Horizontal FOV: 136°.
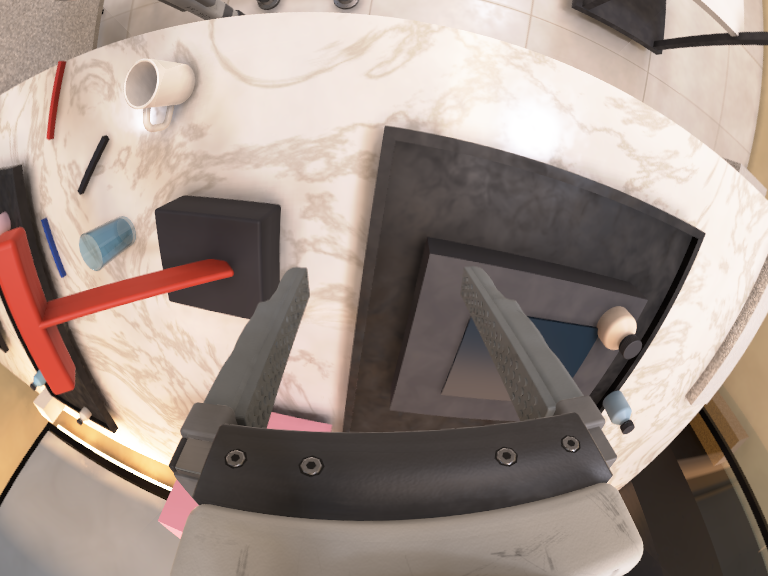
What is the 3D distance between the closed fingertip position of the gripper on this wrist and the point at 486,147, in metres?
0.26

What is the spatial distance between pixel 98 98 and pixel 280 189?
0.42 metres

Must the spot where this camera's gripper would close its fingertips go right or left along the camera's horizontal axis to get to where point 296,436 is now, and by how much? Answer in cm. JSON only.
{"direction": "left", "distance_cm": 1.8}

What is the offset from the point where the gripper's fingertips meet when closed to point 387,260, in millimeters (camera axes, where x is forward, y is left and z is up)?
(265, -4, 33)

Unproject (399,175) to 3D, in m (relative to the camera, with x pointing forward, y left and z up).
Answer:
(0.375, -0.019, 0.136)

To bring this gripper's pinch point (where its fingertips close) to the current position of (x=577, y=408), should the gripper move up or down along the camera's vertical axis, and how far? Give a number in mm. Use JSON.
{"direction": "down", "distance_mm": 36}

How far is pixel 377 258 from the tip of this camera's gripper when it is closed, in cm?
26.7

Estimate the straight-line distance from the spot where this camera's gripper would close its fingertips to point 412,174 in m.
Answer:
0.25

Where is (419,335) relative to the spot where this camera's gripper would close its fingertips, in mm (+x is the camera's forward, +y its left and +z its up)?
(254, -46, -66)

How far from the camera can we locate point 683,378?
1.938ft

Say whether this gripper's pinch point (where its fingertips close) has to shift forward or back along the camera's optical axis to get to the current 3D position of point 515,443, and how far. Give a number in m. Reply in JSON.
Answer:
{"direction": "back", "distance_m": 0.112}

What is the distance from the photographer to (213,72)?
34.6 centimetres

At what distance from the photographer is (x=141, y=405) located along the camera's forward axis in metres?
0.77

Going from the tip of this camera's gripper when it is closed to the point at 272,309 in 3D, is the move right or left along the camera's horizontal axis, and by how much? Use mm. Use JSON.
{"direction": "left", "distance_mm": 45}

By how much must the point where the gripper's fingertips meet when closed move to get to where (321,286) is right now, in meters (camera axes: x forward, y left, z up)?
(0.343, 0.101, -0.001)

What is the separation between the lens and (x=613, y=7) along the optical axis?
66.0 cm

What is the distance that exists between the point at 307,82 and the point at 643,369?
0.88 metres

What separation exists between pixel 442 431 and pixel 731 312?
974mm

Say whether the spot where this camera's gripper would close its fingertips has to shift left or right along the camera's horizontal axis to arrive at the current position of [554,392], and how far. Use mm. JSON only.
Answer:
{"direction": "right", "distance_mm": 48}

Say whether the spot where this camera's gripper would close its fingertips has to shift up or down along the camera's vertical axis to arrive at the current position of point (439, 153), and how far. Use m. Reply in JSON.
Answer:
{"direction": "up", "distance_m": 0.157}
